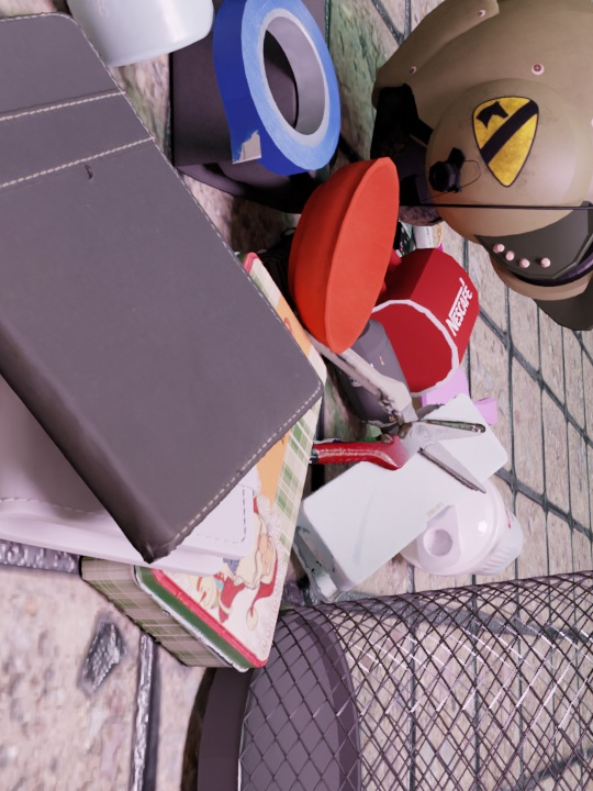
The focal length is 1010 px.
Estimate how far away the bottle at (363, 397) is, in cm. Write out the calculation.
Edges: (372, 319), (386, 426)
True size across the view ≈ 8.2 cm
Size in pixels = √((386 - 372)² + (426 - 319)²) = 108 px
Depth = focal length × true size / size in pixels = 1010 × 8.2 / 108 = 76.7 cm
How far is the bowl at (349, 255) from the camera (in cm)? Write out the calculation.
Edges: (380, 158), (332, 352)
True size across the view ≈ 12.2 cm
Size in pixels = √((380 - 332)² + (352 - 158)²) = 200 px
Depth = focal length × true size / size in pixels = 1010 × 12.2 / 200 = 61.6 cm
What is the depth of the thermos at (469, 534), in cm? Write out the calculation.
Edges: (404, 559), (502, 496)
True size across the view ≈ 10.3 cm
Size in pixels = √((502 - 404)² + (559 - 496)²) = 117 px
Depth = focal length × true size / size in pixels = 1010 × 10.3 / 117 = 88.9 cm
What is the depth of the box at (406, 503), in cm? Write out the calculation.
Edges: (301, 564), (492, 431)
True size across the view ≈ 16.4 cm
Size in pixels = √((492 - 301)² + (564 - 431)²) = 233 px
Depth = focal length × true size / size in pixels = 1010 × 16.4 / 233 = 71.1 cm
